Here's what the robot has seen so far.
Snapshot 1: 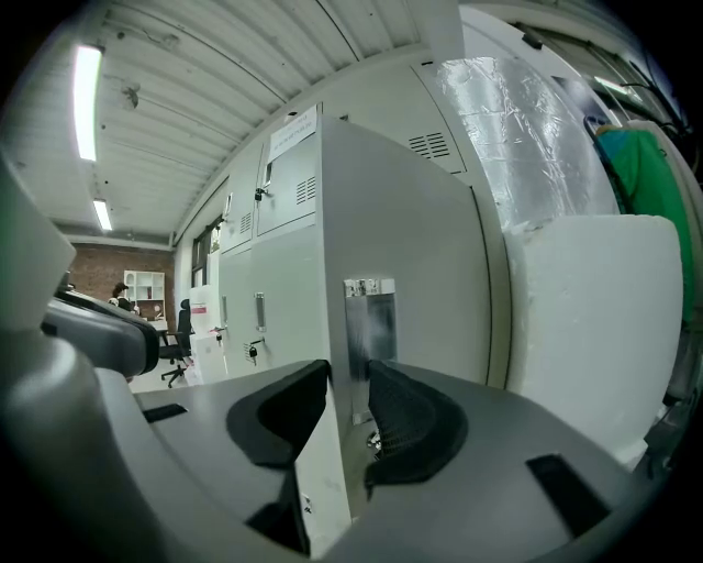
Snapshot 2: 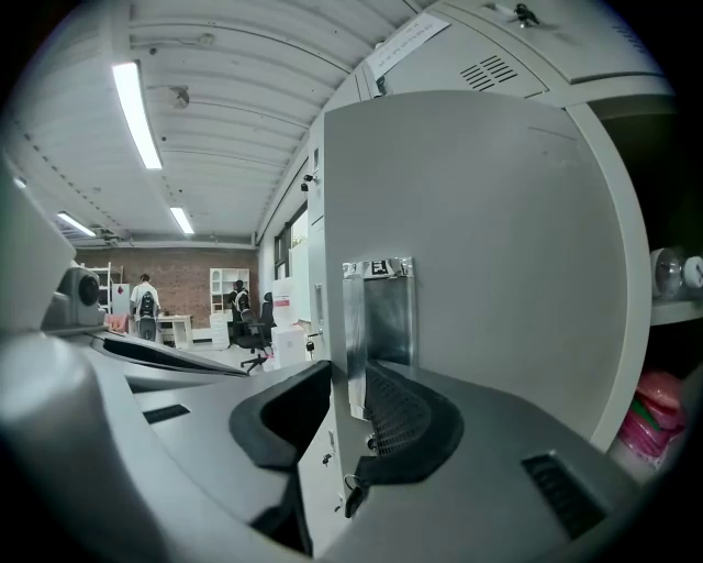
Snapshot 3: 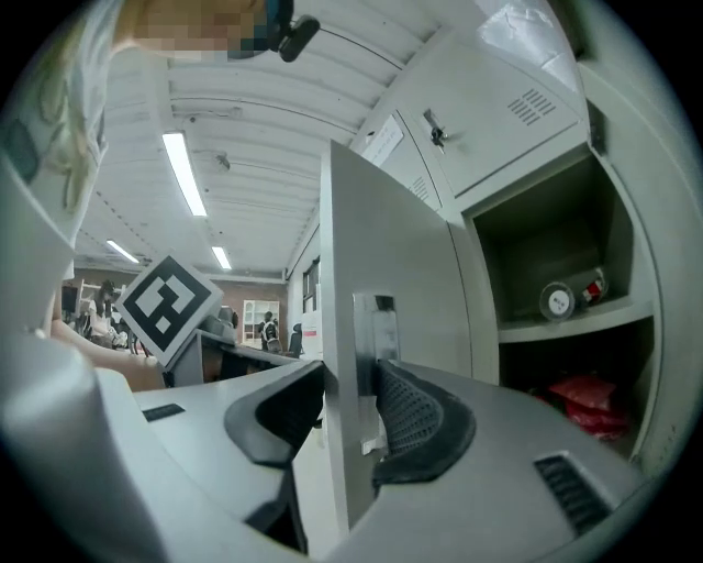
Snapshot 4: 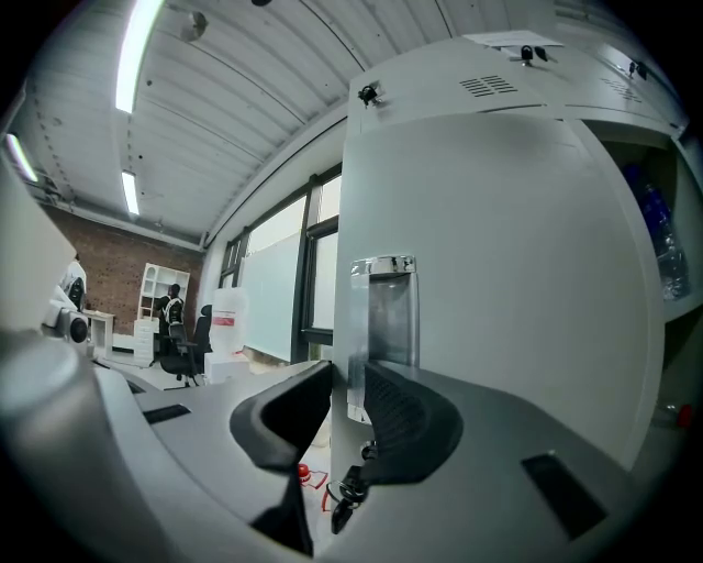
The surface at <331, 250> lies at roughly 125.8 centimeters from the camera.
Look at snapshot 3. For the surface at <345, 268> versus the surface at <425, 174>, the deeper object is the surface at <425, 174>.
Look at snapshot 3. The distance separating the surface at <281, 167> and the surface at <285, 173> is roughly 9.0 centimeters.
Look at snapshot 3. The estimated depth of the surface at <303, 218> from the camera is 268.1 centimeters.
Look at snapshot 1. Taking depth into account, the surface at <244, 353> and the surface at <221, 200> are 253.6 centimeters apart.
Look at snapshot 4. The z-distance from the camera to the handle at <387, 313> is 10.7 centimeters.
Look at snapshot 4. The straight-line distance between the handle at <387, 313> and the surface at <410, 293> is 2.1 centimeters.
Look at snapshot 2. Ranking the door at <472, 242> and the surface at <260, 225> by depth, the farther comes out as the surface at <260, 225>.
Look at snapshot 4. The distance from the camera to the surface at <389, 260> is 11.3 centimeters.
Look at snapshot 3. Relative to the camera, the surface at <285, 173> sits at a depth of 174.1 centimeters.
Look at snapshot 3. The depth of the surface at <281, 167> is 165.5 centimeters.
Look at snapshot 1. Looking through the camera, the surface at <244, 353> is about 50.1 centimeters away.
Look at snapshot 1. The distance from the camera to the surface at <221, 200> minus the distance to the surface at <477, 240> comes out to 178.6 centimeters.
